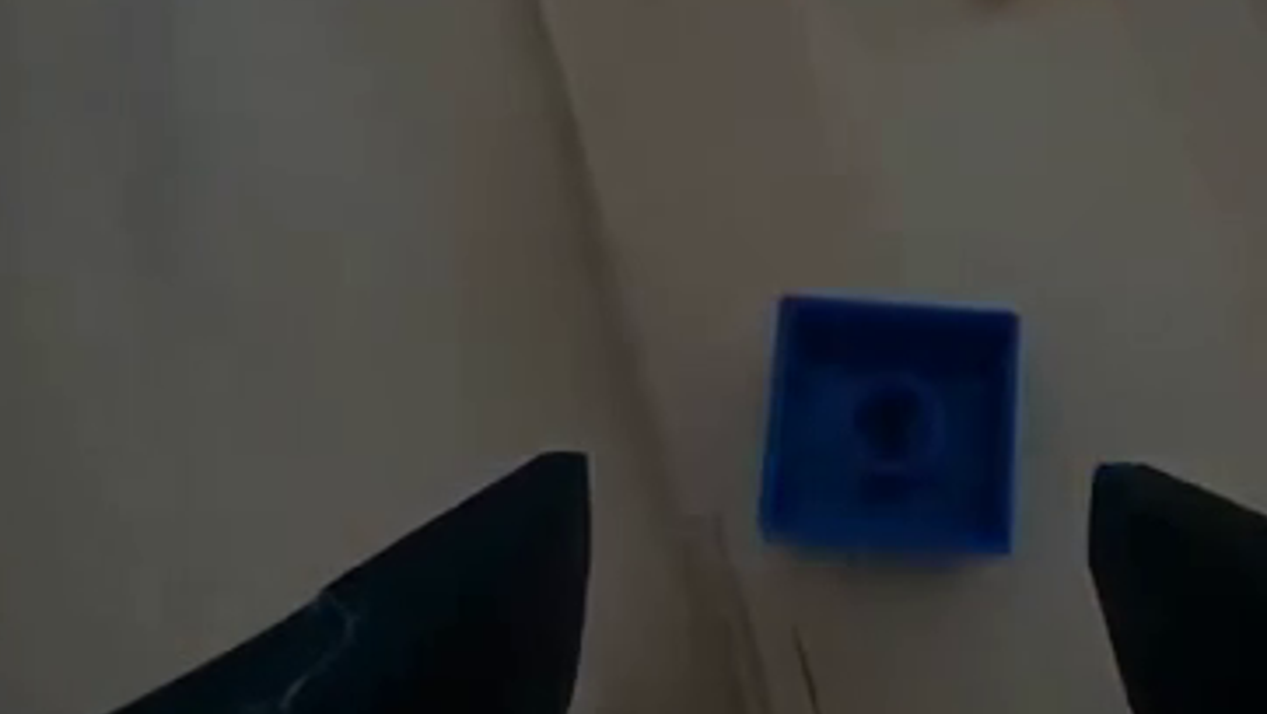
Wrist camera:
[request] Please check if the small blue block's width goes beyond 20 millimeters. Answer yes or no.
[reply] yes
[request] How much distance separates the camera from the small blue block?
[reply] The scene depth at the small blue block is 156 millimeters.
